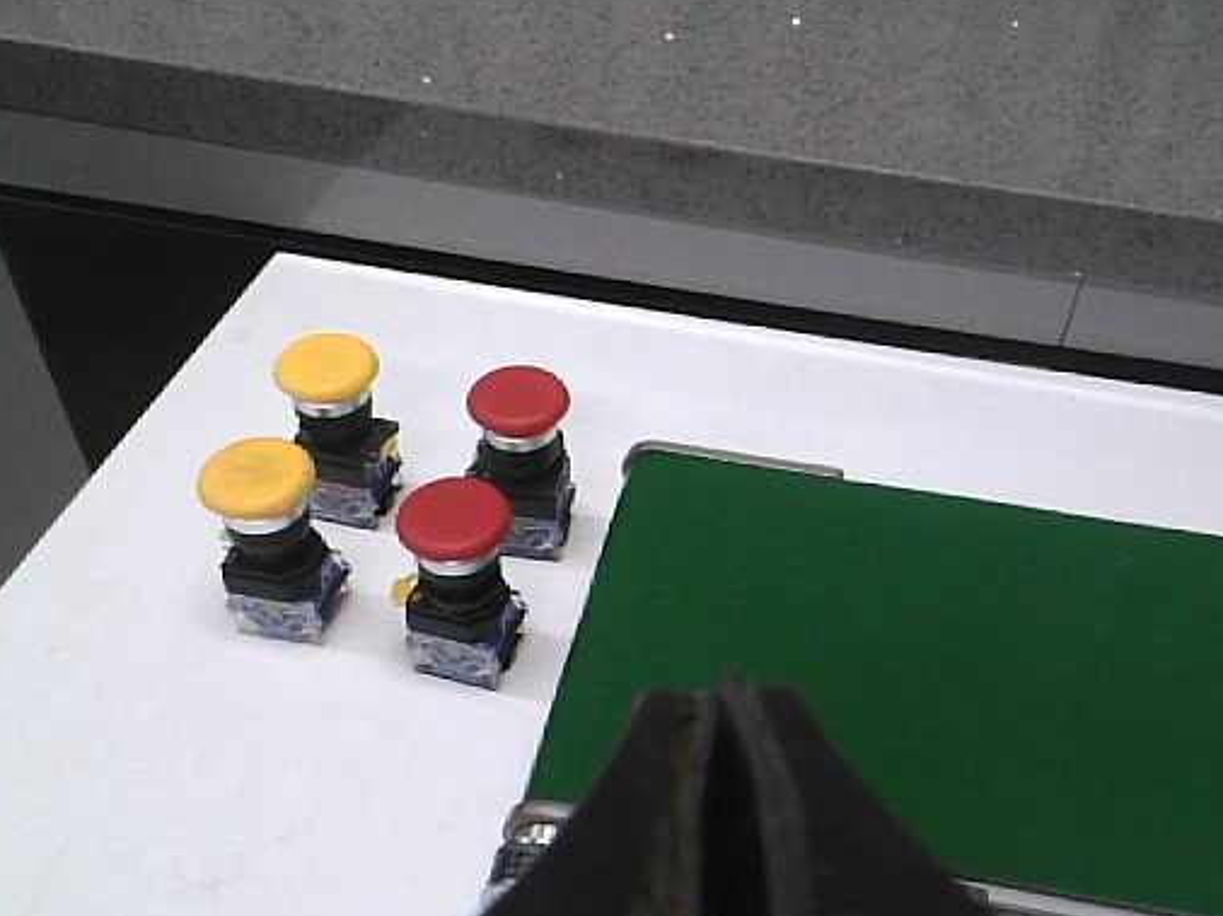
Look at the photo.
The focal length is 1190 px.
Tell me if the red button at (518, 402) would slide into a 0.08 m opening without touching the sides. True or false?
True.

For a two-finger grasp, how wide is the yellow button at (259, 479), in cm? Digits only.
3.7

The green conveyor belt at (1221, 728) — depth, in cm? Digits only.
36.4

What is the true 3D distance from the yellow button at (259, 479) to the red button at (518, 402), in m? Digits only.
0.095

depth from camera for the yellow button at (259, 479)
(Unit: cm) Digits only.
40.5

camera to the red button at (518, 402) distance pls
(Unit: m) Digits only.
0.444

